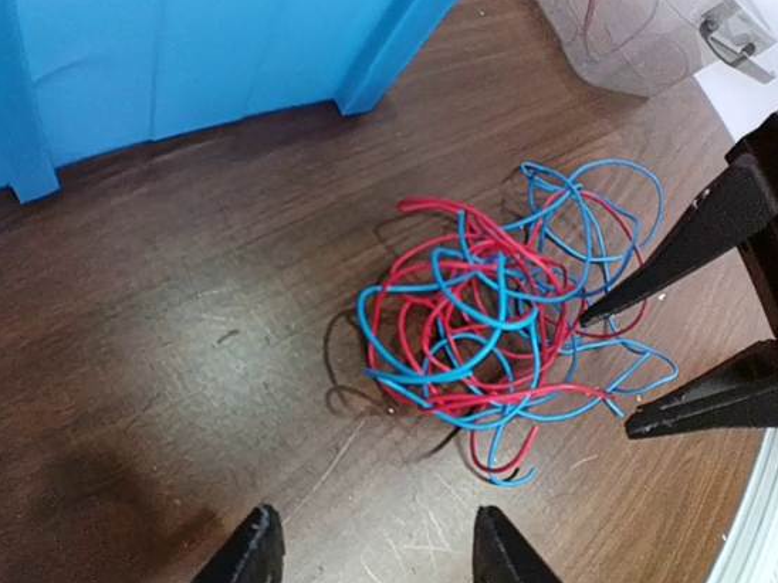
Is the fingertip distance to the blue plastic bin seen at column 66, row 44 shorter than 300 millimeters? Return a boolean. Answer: true
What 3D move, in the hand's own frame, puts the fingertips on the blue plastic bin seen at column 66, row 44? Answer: left by 81 millimeters, up by 103 millimeters, forward by 48 millimeters
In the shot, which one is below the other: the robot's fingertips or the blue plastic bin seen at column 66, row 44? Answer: the robot's fingertips
